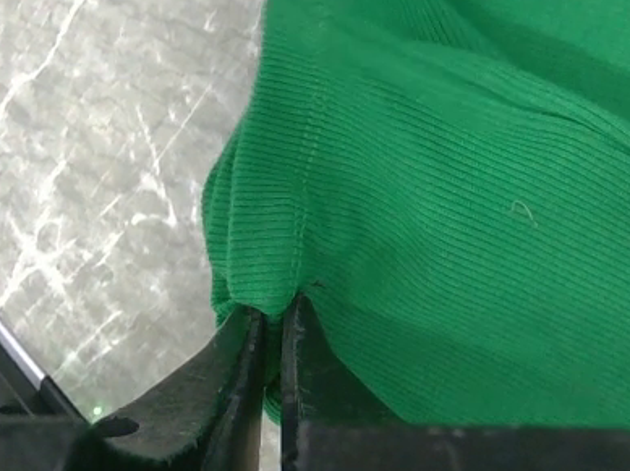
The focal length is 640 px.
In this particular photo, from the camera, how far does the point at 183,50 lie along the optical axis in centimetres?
21.2

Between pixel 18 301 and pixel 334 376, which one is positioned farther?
pixel 18 301

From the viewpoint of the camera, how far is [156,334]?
0.247 m

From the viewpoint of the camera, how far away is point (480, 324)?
14.4cm

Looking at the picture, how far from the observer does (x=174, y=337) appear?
0.242m

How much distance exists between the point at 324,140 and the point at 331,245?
0.024 meters

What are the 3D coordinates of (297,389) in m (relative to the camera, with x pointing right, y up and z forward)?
(-0.003, -0.022, 0.090)

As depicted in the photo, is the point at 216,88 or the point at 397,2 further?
the point at 216,88

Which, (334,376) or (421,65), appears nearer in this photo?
(334,376)

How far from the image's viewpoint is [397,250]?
0.146m

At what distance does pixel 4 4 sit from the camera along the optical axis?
0.266 m

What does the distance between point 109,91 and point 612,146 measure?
0.179 metres

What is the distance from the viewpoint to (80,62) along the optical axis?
24.4cm

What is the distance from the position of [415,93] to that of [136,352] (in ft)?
0.554

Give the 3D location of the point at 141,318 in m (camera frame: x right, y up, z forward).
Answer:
(-0.069, -0.033, 0.251)

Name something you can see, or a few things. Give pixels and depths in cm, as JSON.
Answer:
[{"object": "green cloth", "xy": [530, 170], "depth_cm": 13.4}]

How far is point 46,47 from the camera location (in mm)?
254
